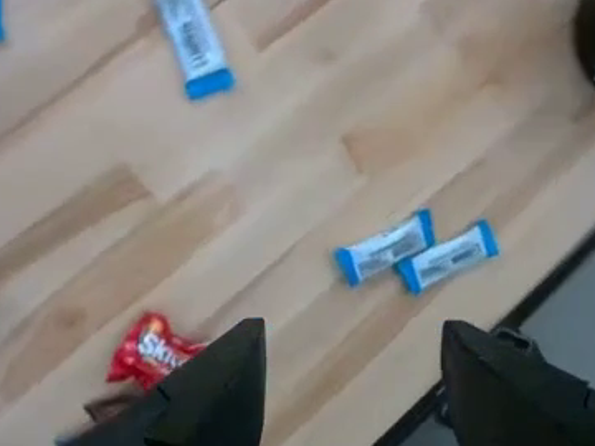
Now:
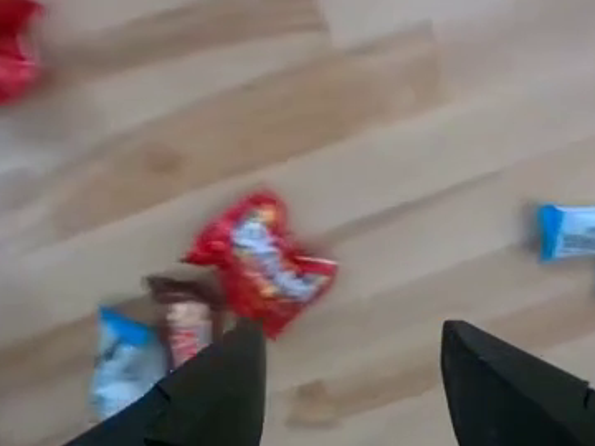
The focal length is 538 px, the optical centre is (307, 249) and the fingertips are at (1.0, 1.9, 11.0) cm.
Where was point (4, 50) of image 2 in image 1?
out of view
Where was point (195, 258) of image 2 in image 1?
[116, 376]
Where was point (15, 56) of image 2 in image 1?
out of view
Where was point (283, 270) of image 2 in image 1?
[181, 359]
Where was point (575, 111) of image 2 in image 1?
[332, 186]
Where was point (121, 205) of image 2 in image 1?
[49, 360]
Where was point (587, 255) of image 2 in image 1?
[380, 270]
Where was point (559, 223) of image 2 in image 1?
[351, 258]
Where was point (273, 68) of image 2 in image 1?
[125, 230]
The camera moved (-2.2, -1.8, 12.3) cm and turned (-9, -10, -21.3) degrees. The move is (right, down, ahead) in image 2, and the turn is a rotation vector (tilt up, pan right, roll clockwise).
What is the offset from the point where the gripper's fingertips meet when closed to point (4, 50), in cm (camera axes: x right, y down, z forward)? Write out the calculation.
Same point in image 1: out of view, so can't triangulate
Estimated depth ≈ 23.4 cm
Right of the camera ≈ -13.4 cm
Down from the camera ≈ -8.8 cm
From the fingertips = (right, down, depth) - fingertips = (-13.4, -8.8, 23.4) - (1.0, 1.9, 11.0) = (-14.4, -10.7, 12.4) cm
Would the fingertips close on that exact spot? no
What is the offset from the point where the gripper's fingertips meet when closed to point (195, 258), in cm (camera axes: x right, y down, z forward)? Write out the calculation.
Same point in image 1: (116, 376)
Lens distortion: small
Corrected for the turn = (116, 376) rotated by (9, 10, 21.3) degrees = (201, 231)
Shift in y = 231 - 258 = -27 px
Pixels from centre = 231 - 249 = -18 px
Depth = (focal length · move down - pixels from centre · move ahead) / shift = (538 · (-1.8) - (-18) · 12.3) / (-27) = (-968.4 - (-221.4)) / (-27) = -747 / (-27) = 27.7 cm
Right of the camera = (x - centre x) · depth / focal length = (195 - 307) · 27.7 / 538 = -5.8 cm
Down from the camera = (y - centre y) · depth / focal length = (258 - 249) · 27.7 / 538 = 0.5 cm
From the fingertips = (right, down, depth) - fingertips = (-5.8, 0.5, 27.7) - (1.0, 1.9, 11.0) = (-6.8, -1.4, 16.7) cm
Would the fingertips close on that exact spot? no
